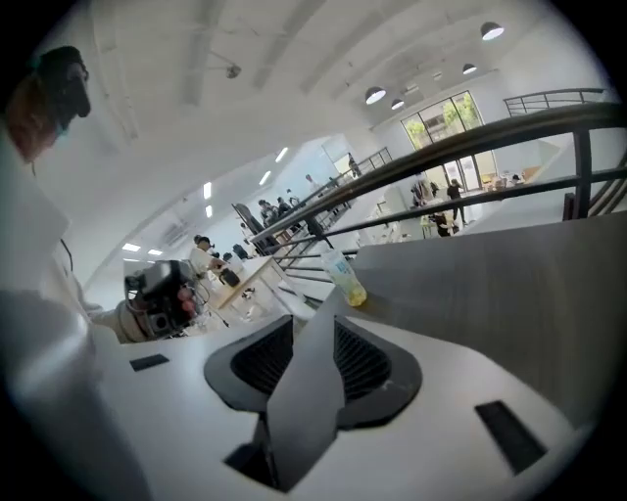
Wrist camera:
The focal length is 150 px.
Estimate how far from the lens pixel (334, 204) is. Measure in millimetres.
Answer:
782
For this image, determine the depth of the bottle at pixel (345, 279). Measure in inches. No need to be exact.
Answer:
15
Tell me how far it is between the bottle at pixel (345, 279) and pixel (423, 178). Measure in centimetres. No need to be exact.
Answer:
802
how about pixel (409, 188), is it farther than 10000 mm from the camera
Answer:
no
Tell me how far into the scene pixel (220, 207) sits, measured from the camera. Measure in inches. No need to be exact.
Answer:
225
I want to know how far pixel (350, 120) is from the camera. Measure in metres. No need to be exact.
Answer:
4.23
